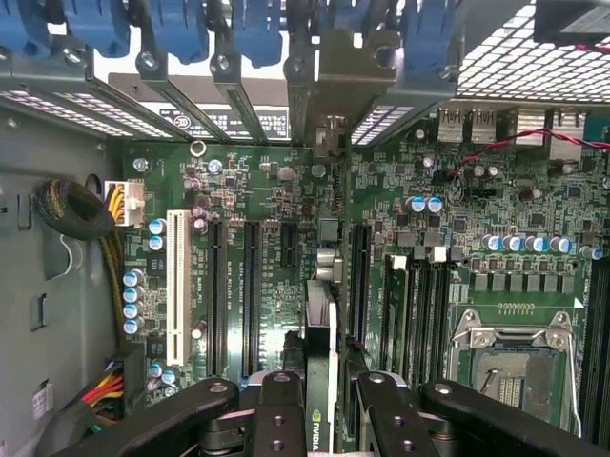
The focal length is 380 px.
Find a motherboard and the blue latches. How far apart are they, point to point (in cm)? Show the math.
Motherboard: at (286, 190), depth ≈ 21.3 cm
Blue latches: at (181, 29), depth ≈ 8.8 cm
Offset in the image plane ≈ 3.1 cm
Depth offset = 21.3 - 8.8 = 12.5 cm
Straight-line distance = √(offset in the image plane² + depth offset²) = √(3.1² + 12.5²) = 12.9 cm
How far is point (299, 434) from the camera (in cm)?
7.8
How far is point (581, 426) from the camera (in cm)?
22.6
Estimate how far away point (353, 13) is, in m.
0.091
